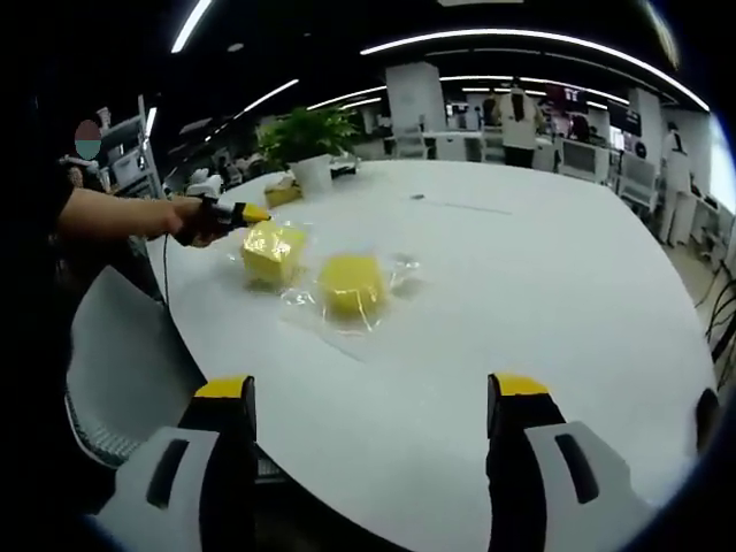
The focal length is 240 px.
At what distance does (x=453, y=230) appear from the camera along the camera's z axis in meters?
0.42

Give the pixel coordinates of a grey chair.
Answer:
(115, 357)

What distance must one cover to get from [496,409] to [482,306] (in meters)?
0.20

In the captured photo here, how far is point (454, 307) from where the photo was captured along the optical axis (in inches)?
10.47

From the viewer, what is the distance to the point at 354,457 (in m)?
0.15

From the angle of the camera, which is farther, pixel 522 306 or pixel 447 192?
pixel 447 192

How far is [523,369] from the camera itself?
180mm

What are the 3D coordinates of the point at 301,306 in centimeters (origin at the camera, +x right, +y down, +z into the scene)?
(-9.0, 4.6, 31.4)

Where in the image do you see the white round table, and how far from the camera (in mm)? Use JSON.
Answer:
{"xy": [552, 288], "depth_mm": 254}

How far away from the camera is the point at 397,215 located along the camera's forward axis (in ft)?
1.70

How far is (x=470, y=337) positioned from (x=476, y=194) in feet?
1.55

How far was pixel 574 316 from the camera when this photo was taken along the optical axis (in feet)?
0.68

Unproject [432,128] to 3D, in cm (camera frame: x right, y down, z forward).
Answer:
(137.4, -312.5, 449.6)

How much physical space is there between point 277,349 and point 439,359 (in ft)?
0.58

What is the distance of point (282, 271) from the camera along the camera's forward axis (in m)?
0.34

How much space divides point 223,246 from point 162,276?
221 millimetres

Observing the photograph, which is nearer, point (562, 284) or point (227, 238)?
point (562, 284)

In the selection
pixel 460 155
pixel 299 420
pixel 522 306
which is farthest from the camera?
pixel 460 155

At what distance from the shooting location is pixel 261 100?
13.228 feet

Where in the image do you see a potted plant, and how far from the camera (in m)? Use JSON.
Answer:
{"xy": [305, 144], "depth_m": 0.737}
